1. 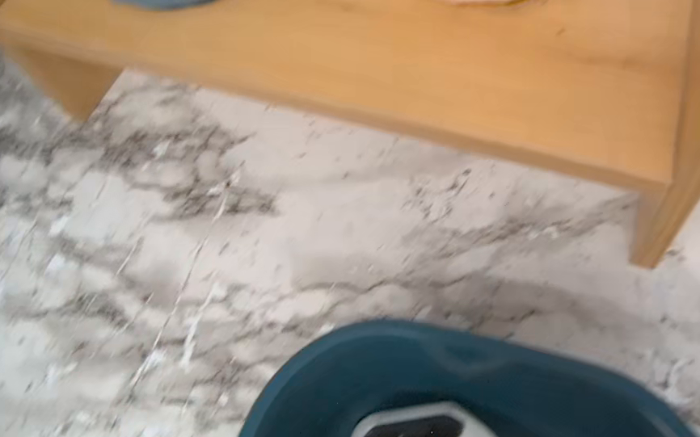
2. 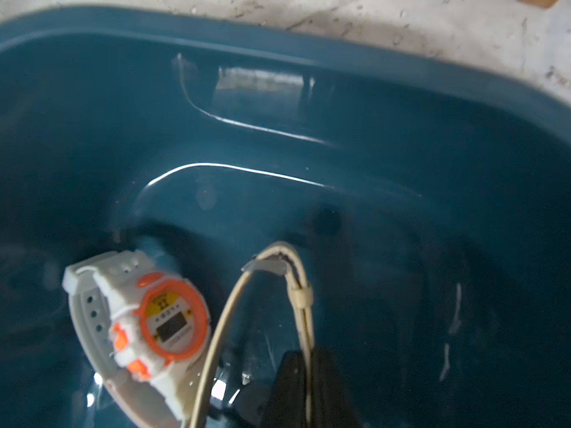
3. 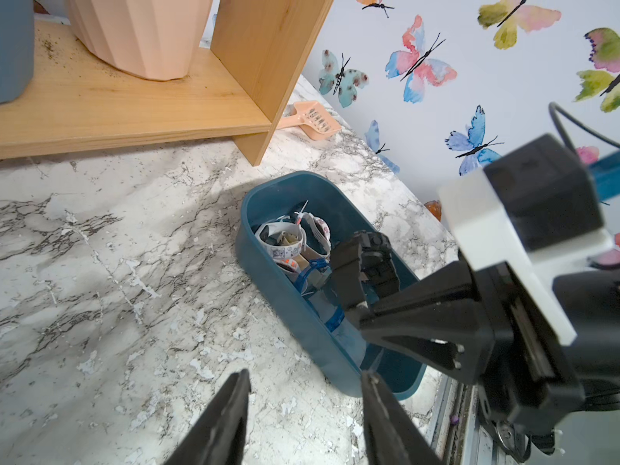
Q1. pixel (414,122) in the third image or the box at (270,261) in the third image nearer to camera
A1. The box at (270,261) in the third image is nearer.

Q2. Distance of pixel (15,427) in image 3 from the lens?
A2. It's 15.3 cm away.

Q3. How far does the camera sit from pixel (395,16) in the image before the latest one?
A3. Roughly 11.4 cm from the viewpoint.

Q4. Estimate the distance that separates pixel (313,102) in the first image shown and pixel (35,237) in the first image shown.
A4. It's about 18.9 cm.

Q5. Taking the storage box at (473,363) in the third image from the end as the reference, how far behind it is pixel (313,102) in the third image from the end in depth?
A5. Close to 5.0 cm.

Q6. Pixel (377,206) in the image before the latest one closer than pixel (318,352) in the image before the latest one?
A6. No.

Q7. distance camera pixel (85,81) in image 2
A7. Around 7.0 cm.

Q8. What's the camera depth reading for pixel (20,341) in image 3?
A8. That's 17.3 cm.

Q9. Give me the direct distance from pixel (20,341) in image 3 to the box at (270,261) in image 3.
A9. I get 18.1 cm.

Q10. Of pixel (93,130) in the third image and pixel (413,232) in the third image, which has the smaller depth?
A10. Pixel (93,130) in the third image is nearer.

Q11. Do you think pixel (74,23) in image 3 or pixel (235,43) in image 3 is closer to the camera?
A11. Pixel (74,23) in image 3.

